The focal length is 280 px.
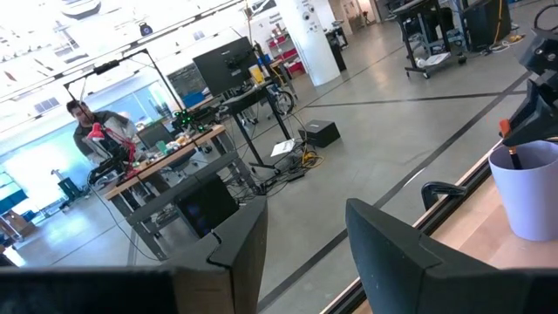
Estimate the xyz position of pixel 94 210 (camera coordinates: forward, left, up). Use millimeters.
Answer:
(5075, 3389, -925)

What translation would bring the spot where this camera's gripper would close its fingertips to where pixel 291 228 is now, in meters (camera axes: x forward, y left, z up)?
(2.125, -0.070, -0.522)

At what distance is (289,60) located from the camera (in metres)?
5.828

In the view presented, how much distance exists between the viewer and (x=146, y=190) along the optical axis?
8.693ft

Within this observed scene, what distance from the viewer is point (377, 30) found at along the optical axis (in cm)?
612.4

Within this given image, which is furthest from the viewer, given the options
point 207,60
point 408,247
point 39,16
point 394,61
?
point 394,61

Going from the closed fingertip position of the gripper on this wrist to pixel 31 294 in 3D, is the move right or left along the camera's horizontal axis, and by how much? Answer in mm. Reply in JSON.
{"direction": "left", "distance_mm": 43}

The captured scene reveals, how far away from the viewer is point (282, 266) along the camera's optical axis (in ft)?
6.213

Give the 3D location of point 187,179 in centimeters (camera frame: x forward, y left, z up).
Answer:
(263.6, 88.2, -18.3)

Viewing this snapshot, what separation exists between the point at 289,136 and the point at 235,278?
3552mm

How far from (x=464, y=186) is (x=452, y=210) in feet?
0.185

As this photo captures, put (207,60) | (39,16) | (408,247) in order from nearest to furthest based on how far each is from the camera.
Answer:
(408,247)
(207,60)
(39,16)

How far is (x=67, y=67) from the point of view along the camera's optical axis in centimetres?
431.6

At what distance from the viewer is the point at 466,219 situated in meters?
0.489

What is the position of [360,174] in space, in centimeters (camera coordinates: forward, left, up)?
(247.0, -69.0, -12.6)

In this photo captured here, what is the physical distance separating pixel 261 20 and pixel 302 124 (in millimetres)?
2637

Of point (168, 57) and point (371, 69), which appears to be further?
point (371, 69)

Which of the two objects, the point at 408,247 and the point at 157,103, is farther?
the point at 157,103

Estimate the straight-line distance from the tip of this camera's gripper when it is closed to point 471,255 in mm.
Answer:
443

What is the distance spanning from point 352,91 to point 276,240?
11.035ft

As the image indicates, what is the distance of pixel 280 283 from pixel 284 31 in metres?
5.111

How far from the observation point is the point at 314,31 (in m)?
5.344

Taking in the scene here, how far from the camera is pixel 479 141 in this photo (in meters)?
2.097

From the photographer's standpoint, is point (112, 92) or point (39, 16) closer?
point (39, 16)

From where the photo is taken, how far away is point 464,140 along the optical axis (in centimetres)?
219.4

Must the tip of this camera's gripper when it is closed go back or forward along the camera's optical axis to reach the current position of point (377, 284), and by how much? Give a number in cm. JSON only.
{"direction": "back", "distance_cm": 3.0}

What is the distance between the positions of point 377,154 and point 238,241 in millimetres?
2708
